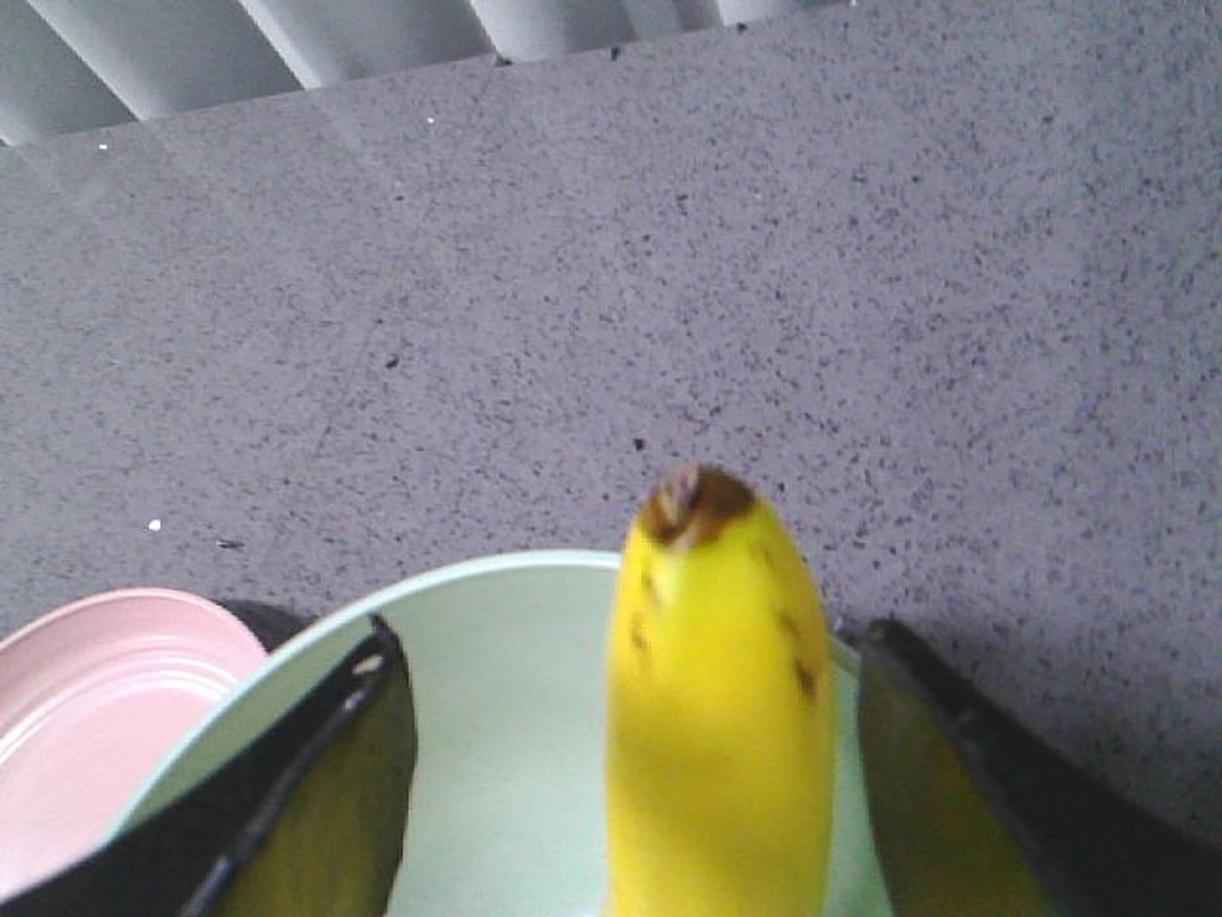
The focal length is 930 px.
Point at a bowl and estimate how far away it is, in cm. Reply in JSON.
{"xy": [503, 635], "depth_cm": 20.1}
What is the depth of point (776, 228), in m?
0.356
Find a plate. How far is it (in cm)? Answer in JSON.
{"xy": [117, 673], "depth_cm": 33.6}
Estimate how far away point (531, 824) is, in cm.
22.5
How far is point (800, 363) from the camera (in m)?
0.316
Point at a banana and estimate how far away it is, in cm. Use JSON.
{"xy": [718, 654], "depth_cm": 11.1}
